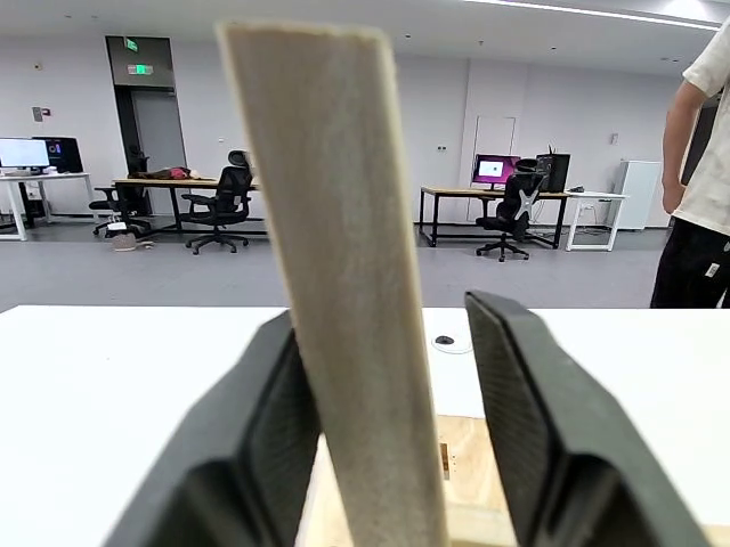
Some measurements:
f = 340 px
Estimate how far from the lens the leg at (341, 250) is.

6.2 centimeters

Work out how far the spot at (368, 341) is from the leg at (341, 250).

1.9 centimeters

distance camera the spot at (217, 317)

55.8 centimeters

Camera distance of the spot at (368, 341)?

6.8 centimeters

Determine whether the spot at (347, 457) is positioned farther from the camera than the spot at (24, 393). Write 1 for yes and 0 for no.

0

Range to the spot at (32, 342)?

46.1 centimeters

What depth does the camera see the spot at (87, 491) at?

26.5 centimeters

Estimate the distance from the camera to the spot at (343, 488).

8.4 centimeters

